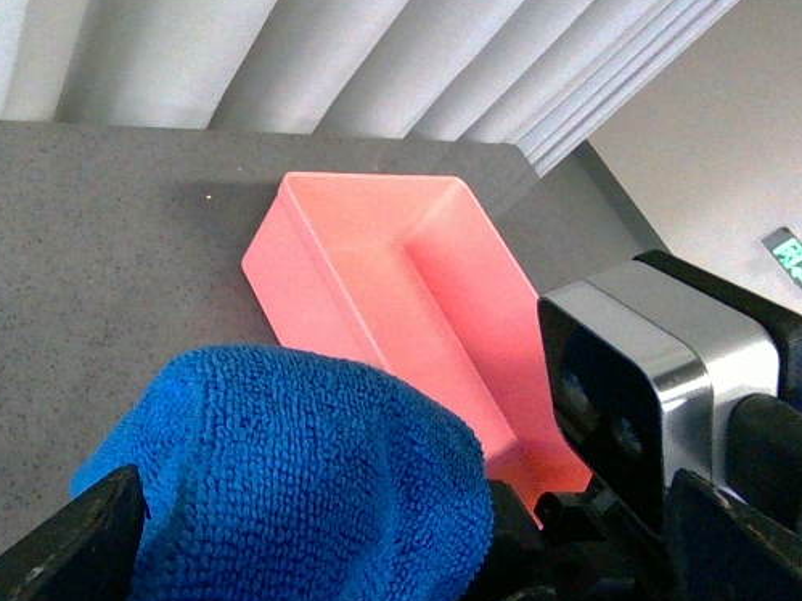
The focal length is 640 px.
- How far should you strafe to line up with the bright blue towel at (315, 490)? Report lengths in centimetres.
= 1.3 left
